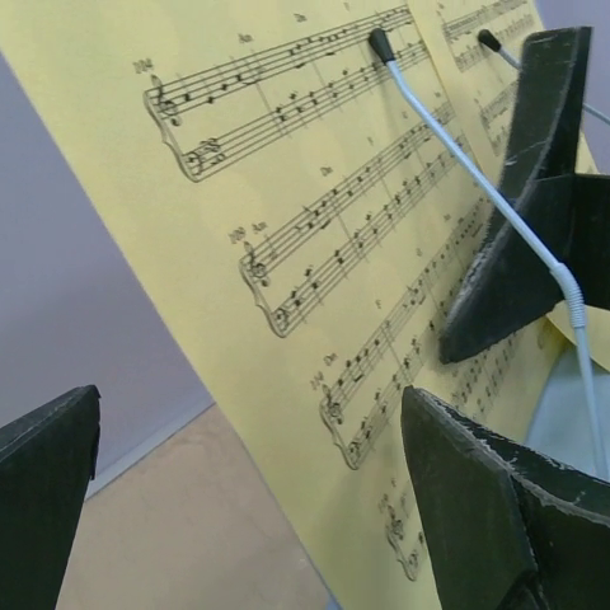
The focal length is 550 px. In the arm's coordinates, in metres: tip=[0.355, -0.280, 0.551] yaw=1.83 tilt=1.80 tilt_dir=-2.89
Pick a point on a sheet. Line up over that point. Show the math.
Sheet: pixel (290, 206)
Spot straight below the gripper: (248, 399)
Error right in the picture ≈ 0.012 m
Error up in the picture ≈ 0.028 m
Picture right, in the arm's axes = (cos(yaw), sin(yaw)) = (cos(1.83), sin(1.83)) = (-0.256, 0.967)
Picture up, in the arm's axes = (-sin(yaw), cos(yaw)) = (-0.967, -0.256)
Move = error right × picture right + error up × picture up = 0.012 × (-0.256, 0.967) + 0.028 × (-0.967, -0.256) = (-0.030, 0.004) m
Target = tip + move = (0.355, -0.280) + (-0.030, 0.004) = (0.325, -0.276) m
Length of the move = √((-0.030)² + 0.004²) = 0.030 m
Lined up to begin with (within 0.02 m)? 0.030 ≥ 0.02, so no
